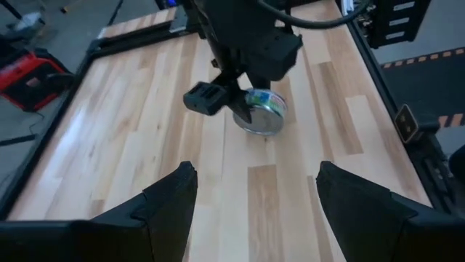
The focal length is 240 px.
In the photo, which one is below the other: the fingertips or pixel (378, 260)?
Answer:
pixel (378, 260)
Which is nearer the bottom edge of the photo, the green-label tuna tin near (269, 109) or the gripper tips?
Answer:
the gripper tips
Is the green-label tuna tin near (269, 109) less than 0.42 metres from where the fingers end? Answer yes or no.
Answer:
yes
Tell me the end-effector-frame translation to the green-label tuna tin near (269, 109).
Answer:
right by 0.040 metres, down by 0.030 metres and forward by 0.241 metres
